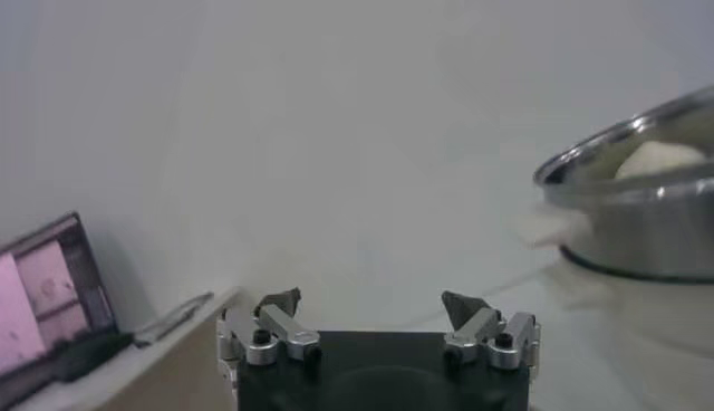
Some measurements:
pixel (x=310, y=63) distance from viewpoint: 660 millimeters.
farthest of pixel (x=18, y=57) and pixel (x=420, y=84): Pixel (x=18, y=57).
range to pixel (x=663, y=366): 275 millimeters.
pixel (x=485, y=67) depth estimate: 618 millimeters.
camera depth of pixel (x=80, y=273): 700 millimeters.
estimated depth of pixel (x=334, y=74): 657 millimeters.
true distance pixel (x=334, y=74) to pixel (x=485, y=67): 262 millimeters.
